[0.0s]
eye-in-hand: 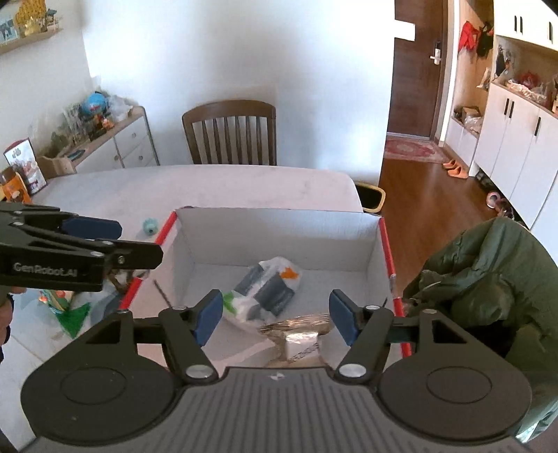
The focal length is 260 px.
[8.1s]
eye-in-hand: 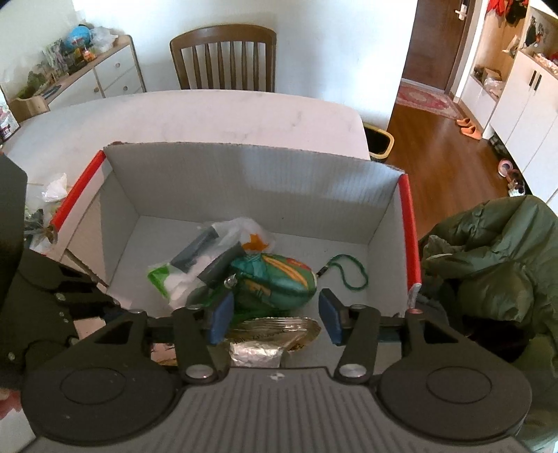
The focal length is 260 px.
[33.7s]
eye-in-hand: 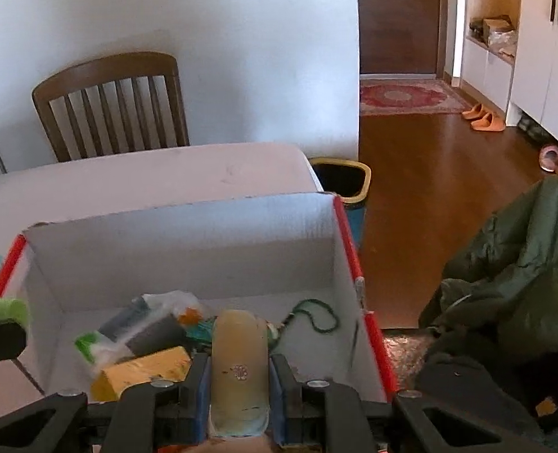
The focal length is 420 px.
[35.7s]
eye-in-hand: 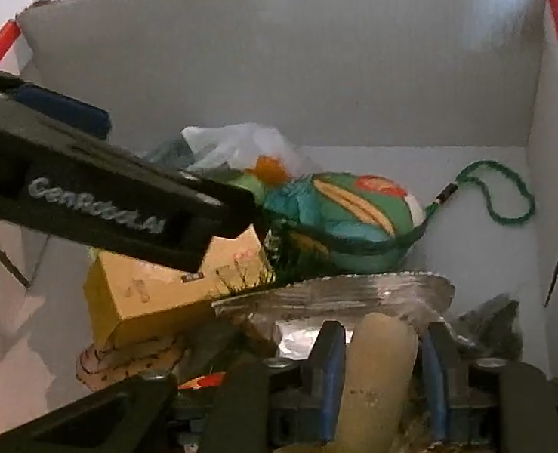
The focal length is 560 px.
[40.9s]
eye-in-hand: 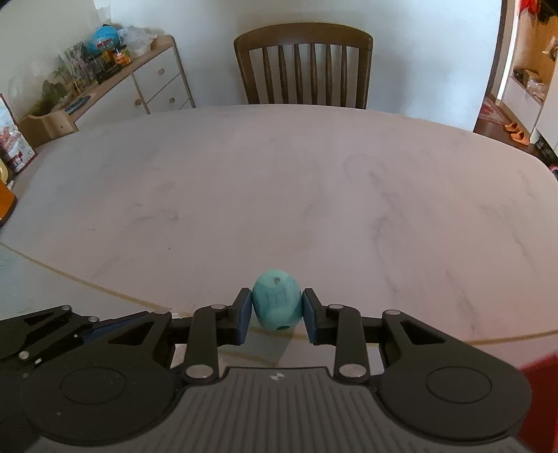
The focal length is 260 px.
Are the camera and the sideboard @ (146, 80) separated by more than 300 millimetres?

Yes

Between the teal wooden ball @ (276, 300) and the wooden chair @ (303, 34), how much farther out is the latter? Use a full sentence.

Along the optical axis, the wooden chair @ (303, 34) lies beyond the teal wooden ball @ (276, 300) by 525 millimetres.

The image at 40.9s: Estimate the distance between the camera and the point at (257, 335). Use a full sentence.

Looking through the camera, the point at (257, 335) is about 171 millimetres away.

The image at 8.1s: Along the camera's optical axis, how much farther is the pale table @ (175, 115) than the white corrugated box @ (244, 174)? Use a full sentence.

The difference in camera distance, the pale table @ (175, 115) minus the white corrugated box @ (244, 174), is 204 millimetres.

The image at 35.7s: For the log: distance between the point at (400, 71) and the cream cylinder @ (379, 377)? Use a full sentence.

Going straight from the point at (400, 71) to the cream cylinder @ (379, 377) covers 174 millimetres.

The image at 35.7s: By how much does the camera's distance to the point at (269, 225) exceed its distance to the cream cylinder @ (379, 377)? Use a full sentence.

The range offset of the point at (269, 225) beyond the cream cylinder @ (379, 377) is 113 millimetres.

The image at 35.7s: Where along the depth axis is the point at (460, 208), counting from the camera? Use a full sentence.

Judging by eye, the point at (460, 208) is 269 millimetres from the camera.

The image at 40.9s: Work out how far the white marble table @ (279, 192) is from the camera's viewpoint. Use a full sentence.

The scene depth at the white marble table @ (279, 192) is 244 millimetres.

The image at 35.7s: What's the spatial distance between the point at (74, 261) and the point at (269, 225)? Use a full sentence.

A straight line from the point at (74, 261) to the point at (269, 225) would be 124 millimetres long.

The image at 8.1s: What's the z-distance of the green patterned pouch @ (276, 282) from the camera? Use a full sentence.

The green patterned pouch @ (276, 282) is at a depth of 184 millimetres.

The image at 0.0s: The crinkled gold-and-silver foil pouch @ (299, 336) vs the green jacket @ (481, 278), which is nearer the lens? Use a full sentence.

Of the crinkled gold-and-silver foil pouch @ (299, 336) and the green jacket @ (481, 278), the lower depth value goes to the crinkled gold-and-silver foil pouch.

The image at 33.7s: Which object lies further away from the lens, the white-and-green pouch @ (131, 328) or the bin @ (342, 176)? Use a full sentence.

Checking the white-and-green pouch @ (131, 328) against the bin @ (342, 176), the farther from the camera turns out to be the bin.

